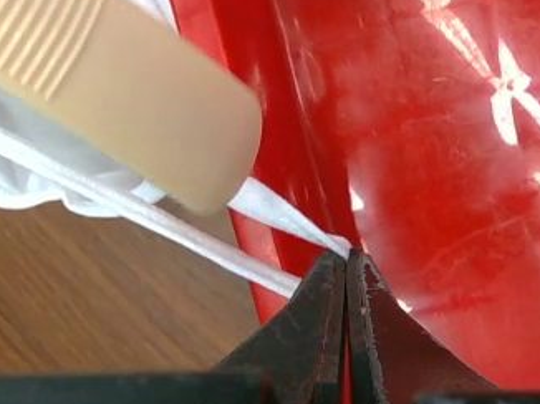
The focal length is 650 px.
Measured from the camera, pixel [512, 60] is ten inches away.
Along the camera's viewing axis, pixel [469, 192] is ten inches out.
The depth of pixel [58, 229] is twelve inches.
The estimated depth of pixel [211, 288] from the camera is twelve inches.
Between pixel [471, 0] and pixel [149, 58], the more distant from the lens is pixel [471, 0].
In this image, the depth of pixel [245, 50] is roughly nine inches.
